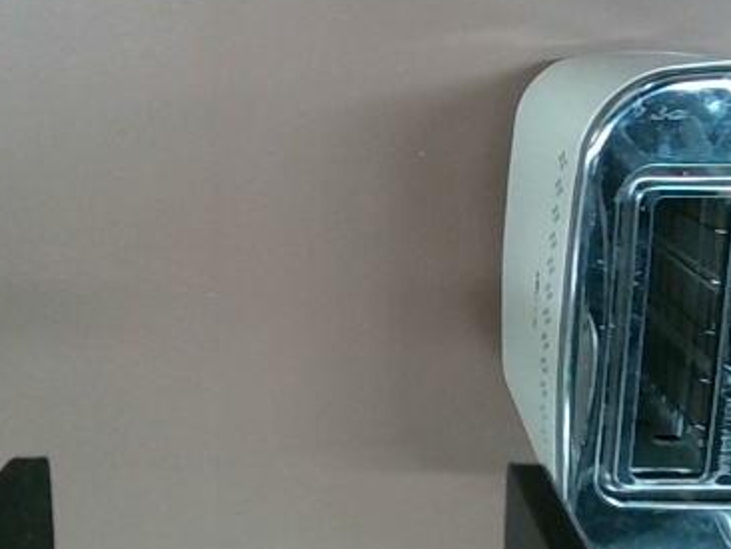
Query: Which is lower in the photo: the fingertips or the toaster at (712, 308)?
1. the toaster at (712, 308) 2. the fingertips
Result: 2.
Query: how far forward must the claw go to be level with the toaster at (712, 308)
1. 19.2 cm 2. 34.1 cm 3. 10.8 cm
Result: 1.
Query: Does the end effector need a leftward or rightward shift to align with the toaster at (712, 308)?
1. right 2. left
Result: 1.
